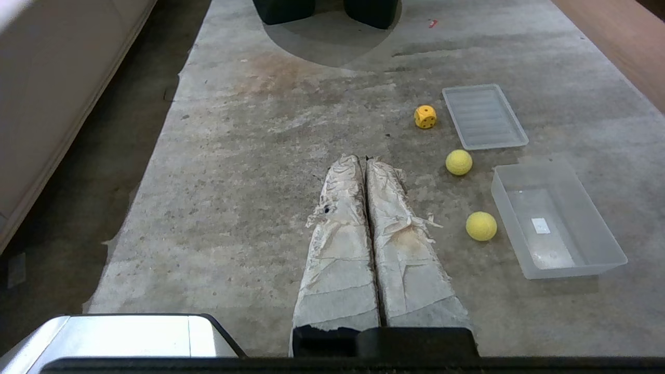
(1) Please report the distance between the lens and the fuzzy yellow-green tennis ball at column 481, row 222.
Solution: 74.6 cm
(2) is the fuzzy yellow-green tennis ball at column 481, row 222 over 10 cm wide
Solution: no
